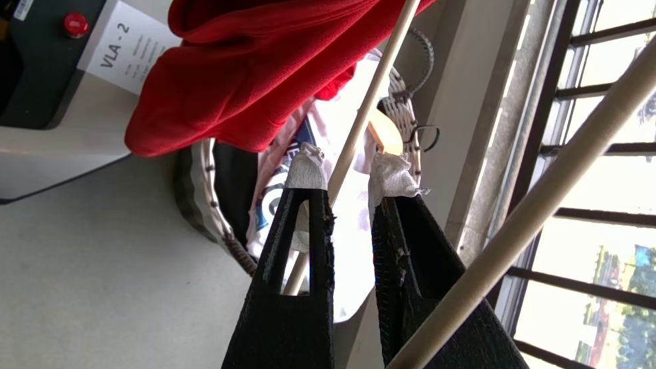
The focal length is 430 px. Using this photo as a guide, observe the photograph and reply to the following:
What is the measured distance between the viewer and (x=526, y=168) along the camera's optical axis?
3.008 feet

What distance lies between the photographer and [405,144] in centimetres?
71.7

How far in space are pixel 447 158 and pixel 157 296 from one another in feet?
2.213

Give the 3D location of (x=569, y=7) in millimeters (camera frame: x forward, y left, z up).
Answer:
(1045, -572, 421)

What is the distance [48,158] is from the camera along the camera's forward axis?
502 mm

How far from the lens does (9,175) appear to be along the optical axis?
0.486 m

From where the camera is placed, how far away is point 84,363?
2.452ft

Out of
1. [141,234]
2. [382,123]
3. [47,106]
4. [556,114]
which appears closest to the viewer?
[47,106]

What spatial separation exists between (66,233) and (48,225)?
30 mm

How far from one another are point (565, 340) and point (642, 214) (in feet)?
1.017

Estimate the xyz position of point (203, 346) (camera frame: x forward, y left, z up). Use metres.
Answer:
(0.879, 0.254, -0.330)

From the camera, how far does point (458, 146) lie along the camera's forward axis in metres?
0.976

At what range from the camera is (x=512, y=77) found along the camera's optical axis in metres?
0.956

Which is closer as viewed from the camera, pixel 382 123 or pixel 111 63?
pixel 111 63

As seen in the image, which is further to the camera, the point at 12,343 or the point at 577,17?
the point at 577,17

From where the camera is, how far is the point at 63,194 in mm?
717

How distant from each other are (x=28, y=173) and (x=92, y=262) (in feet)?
0.984

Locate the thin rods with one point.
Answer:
[378,82]
